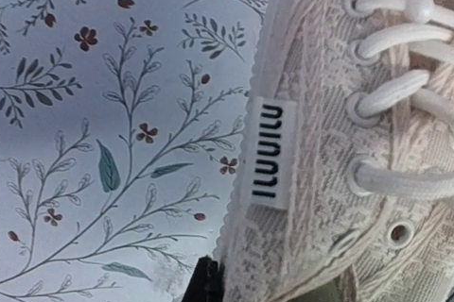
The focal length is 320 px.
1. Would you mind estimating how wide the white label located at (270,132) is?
around 1.2cm
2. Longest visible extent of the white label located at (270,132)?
around 2.5cm
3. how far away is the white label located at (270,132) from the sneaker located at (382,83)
around 3.1cm
